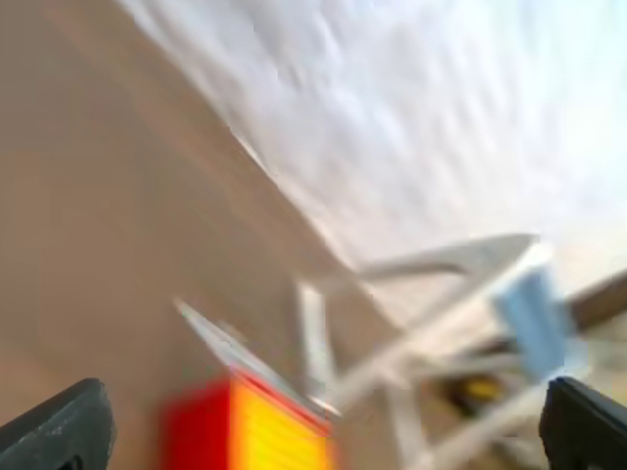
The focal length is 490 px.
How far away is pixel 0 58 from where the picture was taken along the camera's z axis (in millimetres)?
312

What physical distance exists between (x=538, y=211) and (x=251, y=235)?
1.917 ft

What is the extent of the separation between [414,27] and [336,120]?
0.500ft

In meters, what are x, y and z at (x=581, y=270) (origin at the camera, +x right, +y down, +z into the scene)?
(0.586, 0.078, 1.051)

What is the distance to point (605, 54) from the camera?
2.227 ft

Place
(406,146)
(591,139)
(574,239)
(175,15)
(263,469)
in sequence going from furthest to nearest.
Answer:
1. (574,239)
2. (591,139)
3. (406,146)
4. (175,15)
5. (263,469)

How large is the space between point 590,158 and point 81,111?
2.596ft

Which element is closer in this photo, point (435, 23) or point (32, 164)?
point (32, 164)

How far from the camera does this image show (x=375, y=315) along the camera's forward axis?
0.896 metres

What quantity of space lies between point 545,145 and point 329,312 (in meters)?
0.444

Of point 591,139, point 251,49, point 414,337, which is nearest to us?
point 414,337

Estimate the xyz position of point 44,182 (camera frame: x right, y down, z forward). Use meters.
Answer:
(-0.169, -0.033, 0.302)

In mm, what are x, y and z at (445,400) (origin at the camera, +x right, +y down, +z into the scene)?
(311, 390, 1139)

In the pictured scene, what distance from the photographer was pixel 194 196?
0.470 m

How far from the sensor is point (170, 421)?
305 mm

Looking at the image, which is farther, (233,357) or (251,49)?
(251,49)

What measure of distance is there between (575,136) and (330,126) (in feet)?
1.356

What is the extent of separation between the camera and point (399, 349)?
48.8 centimetres

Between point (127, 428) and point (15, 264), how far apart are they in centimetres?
11.1

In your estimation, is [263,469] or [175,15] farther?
[175,15]

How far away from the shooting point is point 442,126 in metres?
0.704

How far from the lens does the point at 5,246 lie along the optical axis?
0.845ft

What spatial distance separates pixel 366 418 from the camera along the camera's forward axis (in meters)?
0.629
